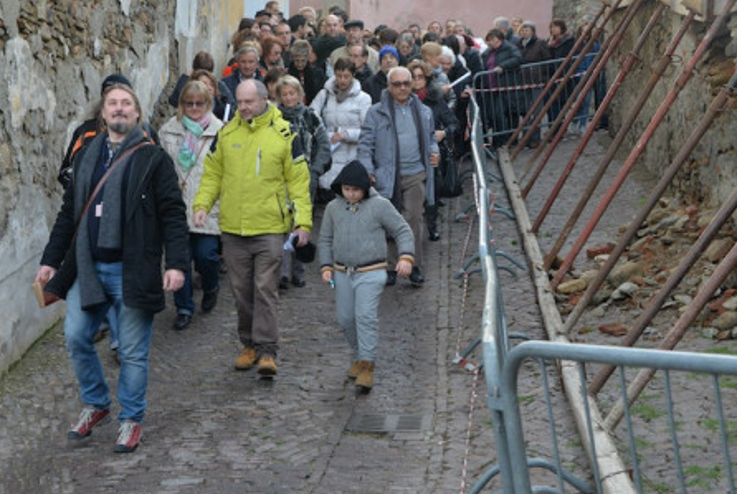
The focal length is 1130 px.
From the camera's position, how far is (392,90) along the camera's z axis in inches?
358

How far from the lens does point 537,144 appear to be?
584 inches

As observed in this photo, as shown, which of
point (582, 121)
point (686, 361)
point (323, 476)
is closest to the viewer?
point (686, 361)

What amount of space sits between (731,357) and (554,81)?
11.9 m

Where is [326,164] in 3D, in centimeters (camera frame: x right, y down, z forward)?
(-34, -67, 916)

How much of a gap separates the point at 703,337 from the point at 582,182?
5.43 meters

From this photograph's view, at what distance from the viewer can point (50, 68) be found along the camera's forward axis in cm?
744

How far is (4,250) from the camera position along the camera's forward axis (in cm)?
664

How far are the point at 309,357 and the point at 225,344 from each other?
625 mm

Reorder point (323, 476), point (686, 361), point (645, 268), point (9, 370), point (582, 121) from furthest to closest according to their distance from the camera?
point (582, 121) → point (645, 268) → point (9, 370) → point (323, 476) → point (686, 361)

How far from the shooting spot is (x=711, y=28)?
8.14m

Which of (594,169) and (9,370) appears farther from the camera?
(594,169)

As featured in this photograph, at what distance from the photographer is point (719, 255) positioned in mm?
8128

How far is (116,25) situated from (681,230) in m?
4.86

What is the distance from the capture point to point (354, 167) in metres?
6.97

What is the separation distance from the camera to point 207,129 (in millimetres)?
8222

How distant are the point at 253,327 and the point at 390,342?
124cm

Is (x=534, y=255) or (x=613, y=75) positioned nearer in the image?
(x=534, y=255)

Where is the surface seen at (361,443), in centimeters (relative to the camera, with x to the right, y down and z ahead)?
(-4, 101, 581)

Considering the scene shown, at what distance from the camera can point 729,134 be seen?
8.80 m

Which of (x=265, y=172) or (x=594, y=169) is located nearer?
(x=265, y=172)

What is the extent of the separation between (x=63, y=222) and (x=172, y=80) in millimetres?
5617

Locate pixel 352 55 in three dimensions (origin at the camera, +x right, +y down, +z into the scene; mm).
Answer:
(-161, -1962, 11512)
